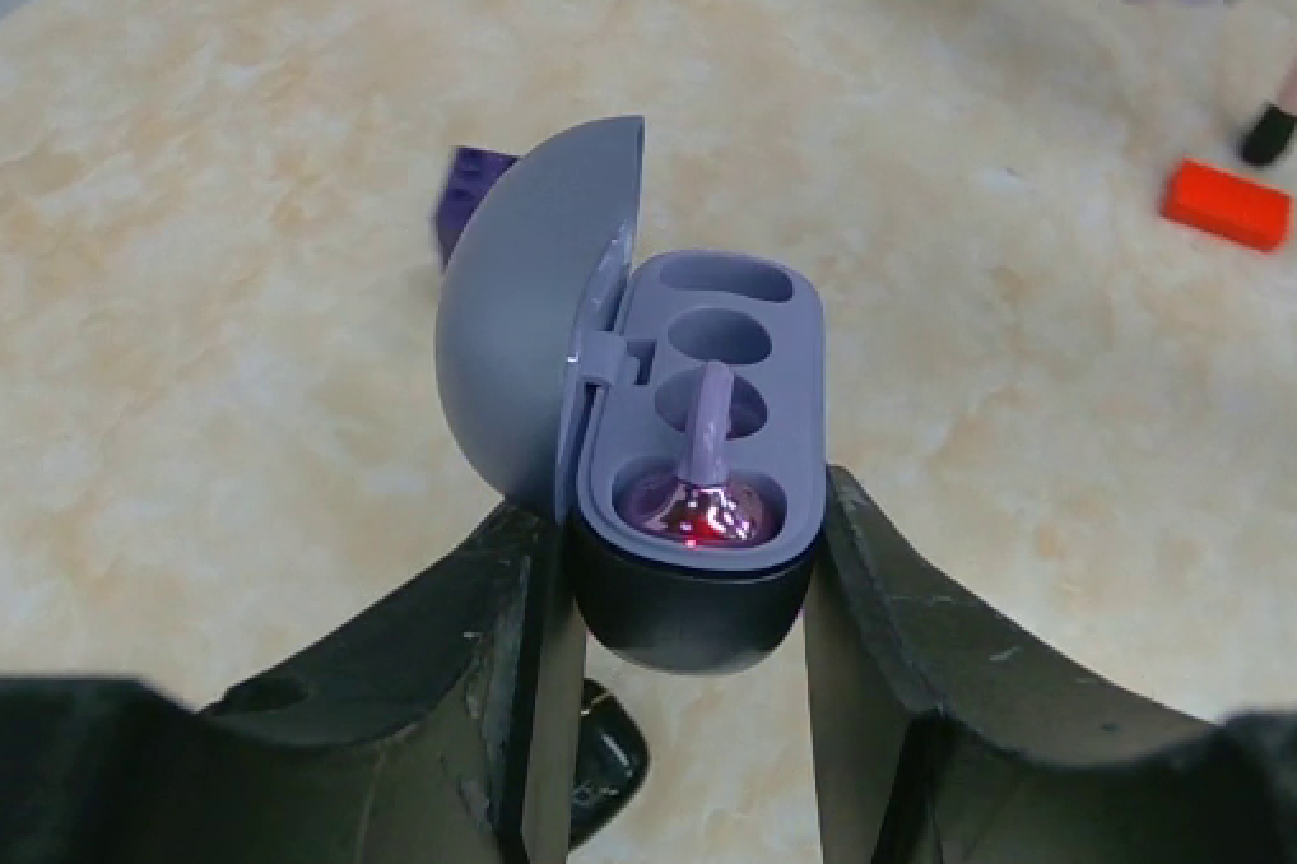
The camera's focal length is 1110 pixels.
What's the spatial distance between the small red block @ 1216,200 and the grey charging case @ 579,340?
43.2 cm

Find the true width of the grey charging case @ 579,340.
5.7 cm

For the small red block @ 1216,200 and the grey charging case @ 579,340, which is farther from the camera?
the small red block

